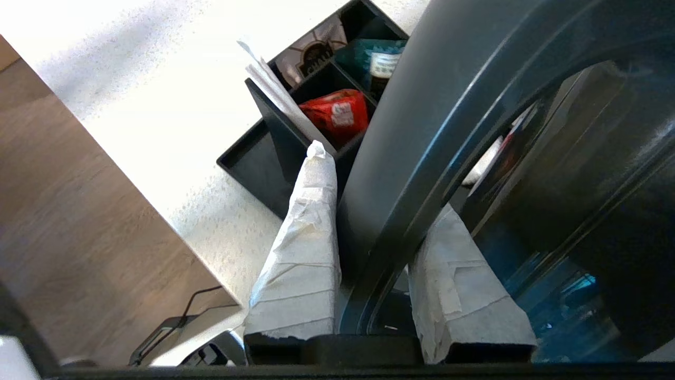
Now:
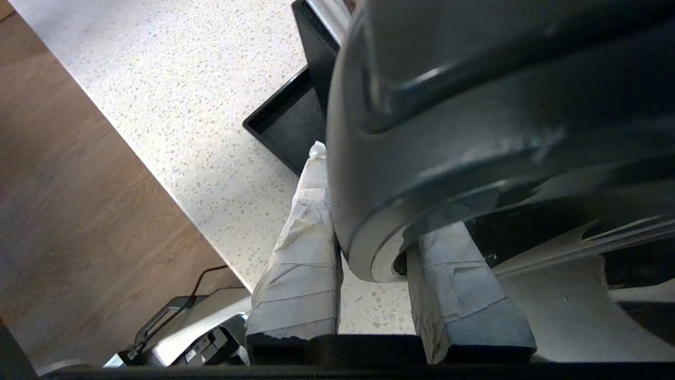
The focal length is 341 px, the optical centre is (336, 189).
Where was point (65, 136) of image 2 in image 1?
[63, 174]
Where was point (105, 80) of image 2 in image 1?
[112, 131]
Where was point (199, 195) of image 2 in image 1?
[184, 215]
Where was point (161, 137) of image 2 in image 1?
[155, 173]
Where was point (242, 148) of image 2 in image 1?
[216, 179]
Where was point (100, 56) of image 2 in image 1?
[108, 112]
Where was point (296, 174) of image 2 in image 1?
[256, 196]
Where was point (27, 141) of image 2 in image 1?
[27, 179]
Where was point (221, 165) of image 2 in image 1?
[201, 192]
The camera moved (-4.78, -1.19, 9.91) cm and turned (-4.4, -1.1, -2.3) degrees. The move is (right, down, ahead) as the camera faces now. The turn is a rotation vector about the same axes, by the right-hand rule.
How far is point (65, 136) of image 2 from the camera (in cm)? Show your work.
Same point in image 1: (63, 174)
Lens distortion: small
Without the rotation = (63, 174) rotated by (4.4, 1.1, 2.3) degrees = (73, 137)
Disparity in x = 73 − 65 = 8 px, too small to triangulate
Depth ≈ 118.7 cm
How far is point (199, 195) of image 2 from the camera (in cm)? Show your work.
Same point in image 1: (184, 215)
Lens distortion: small
Without the rotation = (184, 215) rotated by (4.4, 1.1, 2.3) degrees = (192, 183)
Disparity in y = 183 − 195 = -12 px
Pixels from centre = 183 − 189 = -6 px
Depth = (focal length × move down − pixels from centre × move ahead) ÷ disparity = (341 × (-1.19) − (-6) × 9.91) ÷ (-12) = (-405.79 − (-59.46)) ÷ (-12) = -346.33 ÷ (-12) = 28.9 cm
